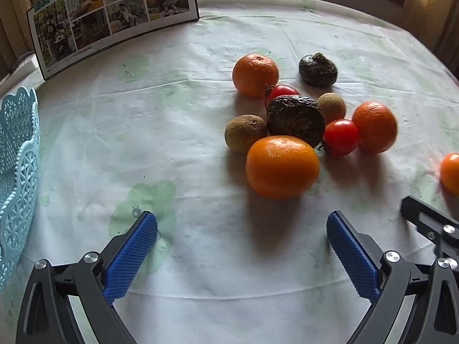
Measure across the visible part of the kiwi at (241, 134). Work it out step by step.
Real span ≈ 2.8 cm
Edge pixels: (228, 146), (260, 117)
Span in pixels = sqrt((260 - 228)^2 + (146 - 117)^2) = 43 px
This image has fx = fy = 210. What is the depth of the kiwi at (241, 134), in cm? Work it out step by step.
Distance = focal length * real span / span in pixels = 210 * 2.8 / 43 = 13.7 cm
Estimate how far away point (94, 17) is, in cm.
21.0
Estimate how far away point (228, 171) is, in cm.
13.2
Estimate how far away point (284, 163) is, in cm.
10.1
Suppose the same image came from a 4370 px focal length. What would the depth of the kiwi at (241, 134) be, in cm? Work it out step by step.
Distance = focal length * real span / span in pixels = 4370 * 2.8 / 43 = 284.6 cm
